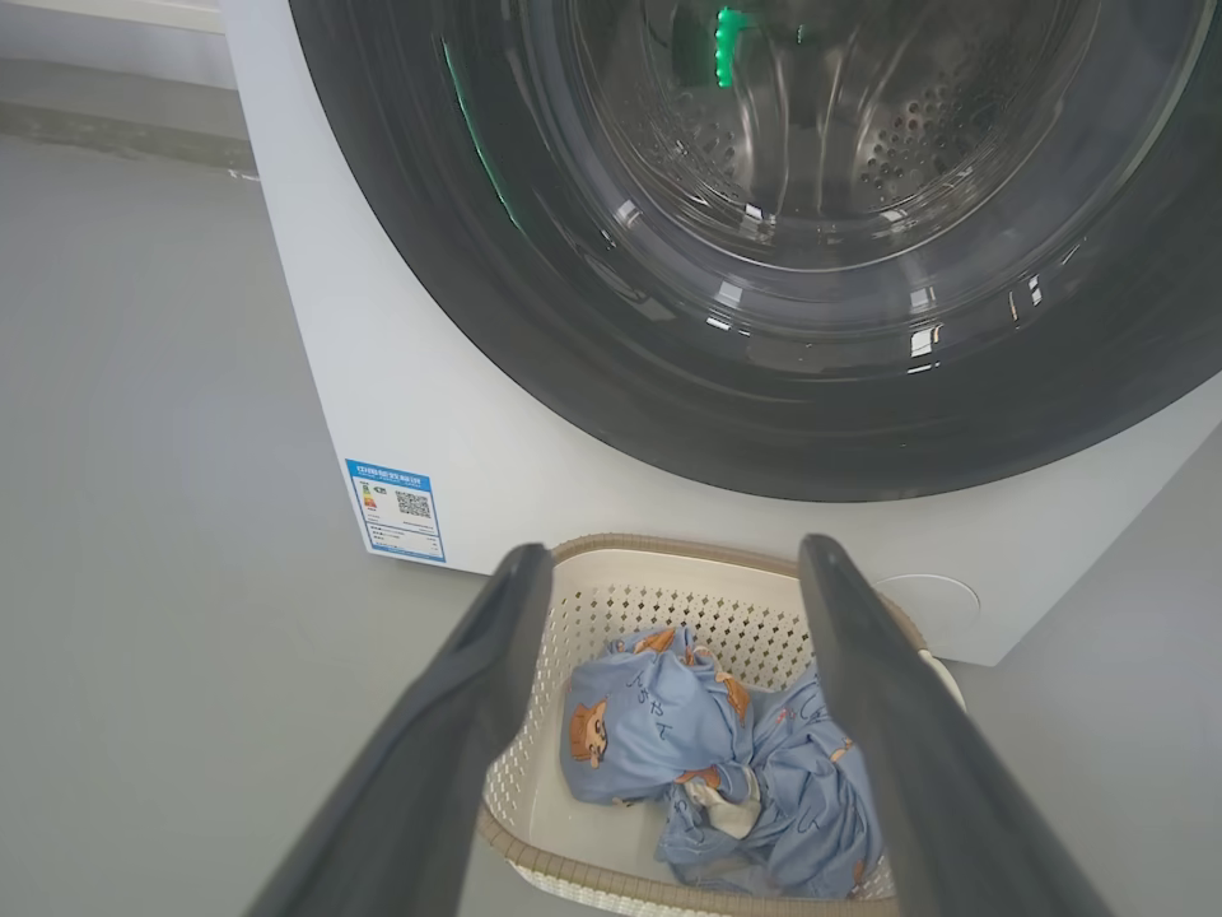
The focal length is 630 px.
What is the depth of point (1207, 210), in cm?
27.4
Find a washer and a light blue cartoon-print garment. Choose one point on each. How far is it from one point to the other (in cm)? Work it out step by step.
Washer: pixel (770, 271), depth: about 37.3 cm
Light blue cartoon-print garment: pixel (662, 717), depth: about 39.8 cm
Difference across the image: about 28.2 cm
Depth difference = 39.8 - 37.3 = 2.5 cm
Distance = sqrt(difference across the image^2 + depth difference^2) = sqrt(28.2^2 + 2.5^2) = 28.3 cm
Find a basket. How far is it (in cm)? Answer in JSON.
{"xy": [634, 583], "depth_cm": 48.0}
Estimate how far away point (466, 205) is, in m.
0.315
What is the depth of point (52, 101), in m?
0.997
